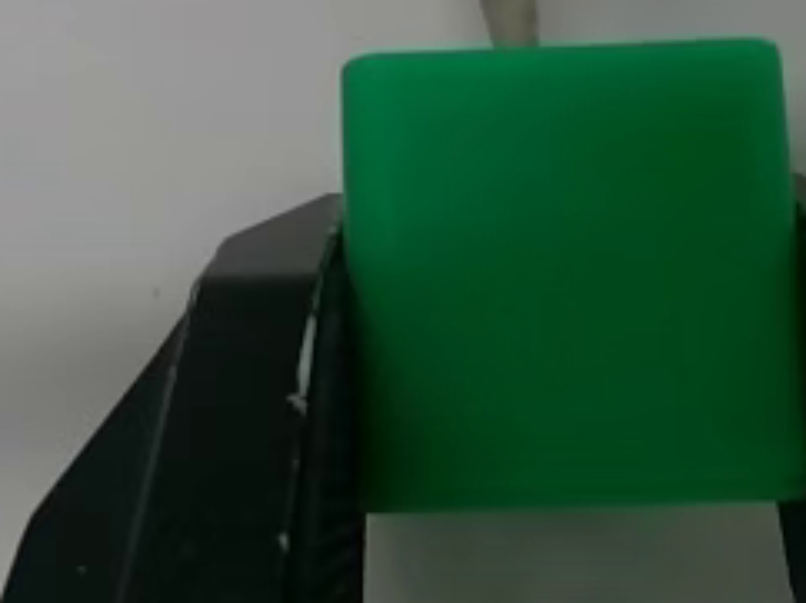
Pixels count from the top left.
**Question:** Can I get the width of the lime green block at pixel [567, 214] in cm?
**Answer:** Approx. 3cm

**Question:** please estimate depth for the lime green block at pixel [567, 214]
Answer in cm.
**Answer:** Approx. 8cm

